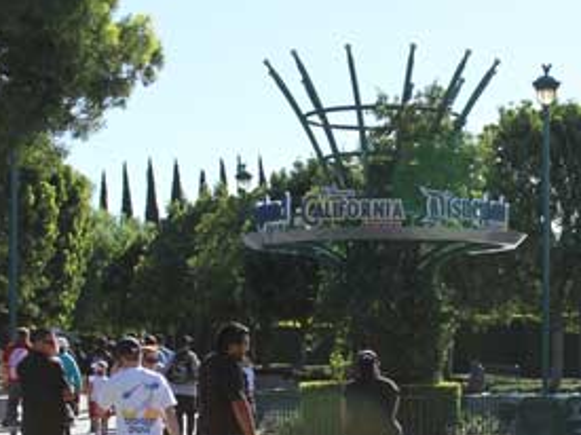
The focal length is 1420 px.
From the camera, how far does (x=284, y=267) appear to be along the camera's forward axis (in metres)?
41.8

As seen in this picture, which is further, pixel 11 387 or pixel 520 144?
pixel 520 144

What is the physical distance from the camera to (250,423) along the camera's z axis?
1051 centimetres

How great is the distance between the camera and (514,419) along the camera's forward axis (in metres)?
15.1

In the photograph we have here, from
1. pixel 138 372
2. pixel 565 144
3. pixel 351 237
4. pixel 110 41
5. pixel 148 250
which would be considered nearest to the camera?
pixel 110 41

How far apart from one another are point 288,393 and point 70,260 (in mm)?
22308

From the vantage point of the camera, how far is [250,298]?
4212 cm

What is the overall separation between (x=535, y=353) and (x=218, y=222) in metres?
10.9

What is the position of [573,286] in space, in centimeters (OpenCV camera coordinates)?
(681, 165, 3384)

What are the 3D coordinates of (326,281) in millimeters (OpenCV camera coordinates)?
(544, 976, 21580)

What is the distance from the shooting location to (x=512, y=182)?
3389cm

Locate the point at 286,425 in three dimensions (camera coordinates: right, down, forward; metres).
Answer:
(-0.06, 3.07, 21.01)

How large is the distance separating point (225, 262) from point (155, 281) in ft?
36.2

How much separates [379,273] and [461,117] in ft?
9.74

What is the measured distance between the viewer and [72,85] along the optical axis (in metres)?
9.25

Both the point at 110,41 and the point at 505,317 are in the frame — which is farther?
the point at 505,317

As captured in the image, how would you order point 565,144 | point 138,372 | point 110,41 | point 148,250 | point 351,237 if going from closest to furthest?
point 110,41 < point 138,372 < point 351,237 < point 565,144 < point 148,250

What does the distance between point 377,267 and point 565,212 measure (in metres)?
14.0

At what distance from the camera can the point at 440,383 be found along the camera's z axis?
68.2ft

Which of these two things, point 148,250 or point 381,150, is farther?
point 148,250

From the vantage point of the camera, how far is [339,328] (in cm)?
2126

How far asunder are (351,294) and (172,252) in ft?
108

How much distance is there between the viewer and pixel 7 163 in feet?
34.5
